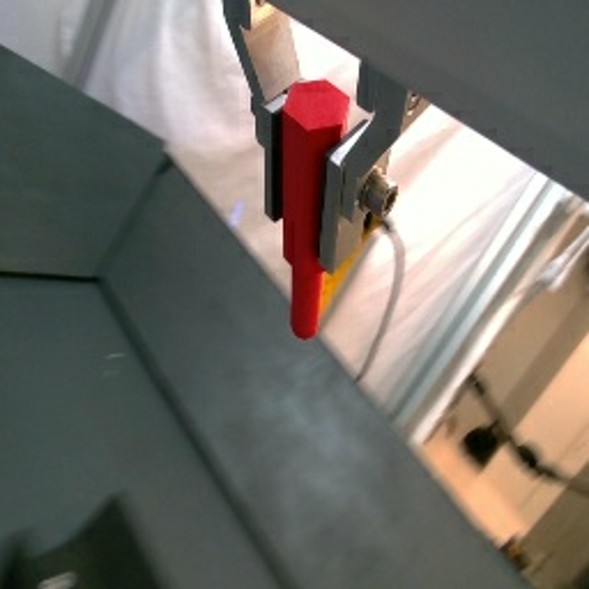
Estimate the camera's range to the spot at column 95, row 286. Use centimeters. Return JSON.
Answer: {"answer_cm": 53.2}
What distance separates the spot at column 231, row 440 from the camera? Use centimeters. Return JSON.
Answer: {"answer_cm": 45.5}
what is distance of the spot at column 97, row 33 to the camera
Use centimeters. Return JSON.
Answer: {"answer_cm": 74.0}
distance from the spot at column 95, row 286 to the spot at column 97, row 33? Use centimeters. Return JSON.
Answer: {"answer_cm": 46.2}
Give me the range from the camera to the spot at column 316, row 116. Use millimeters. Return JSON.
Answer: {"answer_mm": 104}
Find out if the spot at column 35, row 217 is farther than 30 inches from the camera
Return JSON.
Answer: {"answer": false}
